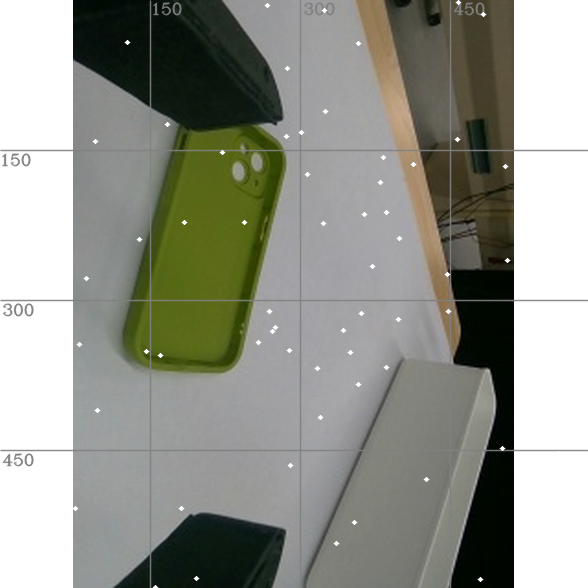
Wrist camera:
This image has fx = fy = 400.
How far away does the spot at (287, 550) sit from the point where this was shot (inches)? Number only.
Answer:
13.3
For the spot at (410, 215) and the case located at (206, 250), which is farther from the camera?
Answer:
spot at (410, 215)
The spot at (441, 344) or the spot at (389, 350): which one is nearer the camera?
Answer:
spot at (389, 350)
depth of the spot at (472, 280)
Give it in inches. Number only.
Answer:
58.6
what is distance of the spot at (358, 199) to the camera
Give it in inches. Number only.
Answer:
14.4
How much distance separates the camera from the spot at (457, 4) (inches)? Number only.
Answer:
45.8
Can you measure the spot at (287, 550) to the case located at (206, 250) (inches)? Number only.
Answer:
10.4
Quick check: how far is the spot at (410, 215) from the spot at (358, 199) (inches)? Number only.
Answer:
4.6
